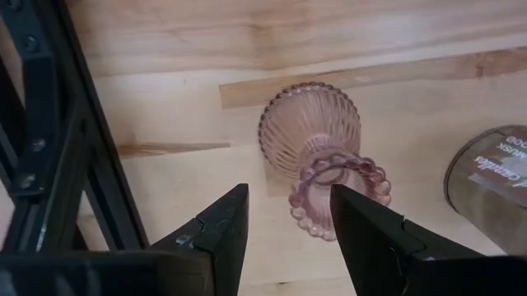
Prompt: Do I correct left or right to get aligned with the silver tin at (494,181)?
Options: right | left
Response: right

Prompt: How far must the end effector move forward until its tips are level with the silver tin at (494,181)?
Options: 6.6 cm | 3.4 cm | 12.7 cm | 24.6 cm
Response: 3.4 cm

